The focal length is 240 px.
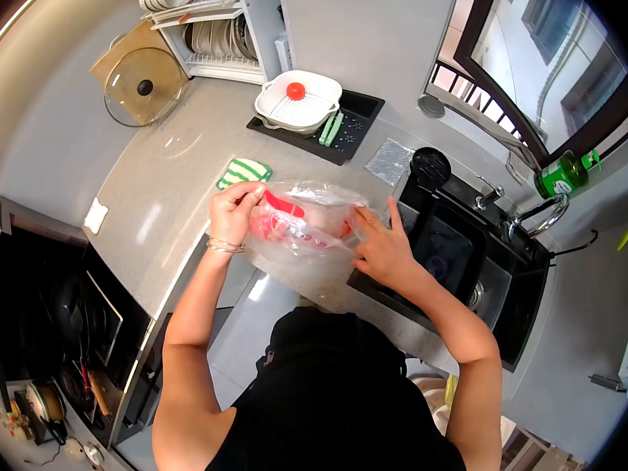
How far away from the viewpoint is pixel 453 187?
64.2cm

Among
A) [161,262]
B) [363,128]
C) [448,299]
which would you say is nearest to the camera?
[448,299]

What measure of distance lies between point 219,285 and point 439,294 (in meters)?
0.333

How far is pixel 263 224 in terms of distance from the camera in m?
0.411

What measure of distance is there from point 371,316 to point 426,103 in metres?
0.603

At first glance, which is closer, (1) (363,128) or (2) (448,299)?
(2) (448,299)

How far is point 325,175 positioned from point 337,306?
13.86 inches

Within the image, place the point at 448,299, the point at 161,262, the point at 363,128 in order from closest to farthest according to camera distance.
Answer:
the point at 448,299 < the point at 161,262 < the point at 363,128

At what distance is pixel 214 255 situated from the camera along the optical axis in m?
0.330

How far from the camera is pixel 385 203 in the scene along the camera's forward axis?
62.8cm

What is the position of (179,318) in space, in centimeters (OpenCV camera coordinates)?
(-20.9, 13.1, 32.0)

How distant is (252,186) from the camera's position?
1.121ft

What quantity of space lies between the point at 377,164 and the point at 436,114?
24.1cm

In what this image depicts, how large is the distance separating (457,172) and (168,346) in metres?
0.838

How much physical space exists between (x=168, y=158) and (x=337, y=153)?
56.6cm

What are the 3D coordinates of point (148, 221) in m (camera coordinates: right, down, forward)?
(-0.537, -0.045, 0.652)

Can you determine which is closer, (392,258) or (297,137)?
(392,258)

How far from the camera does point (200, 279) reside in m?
0.325

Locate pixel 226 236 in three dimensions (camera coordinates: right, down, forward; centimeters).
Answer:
(-12.4, 0.1, 32.6)

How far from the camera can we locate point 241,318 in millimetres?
1362

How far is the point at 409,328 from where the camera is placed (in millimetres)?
557

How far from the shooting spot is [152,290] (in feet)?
1.954
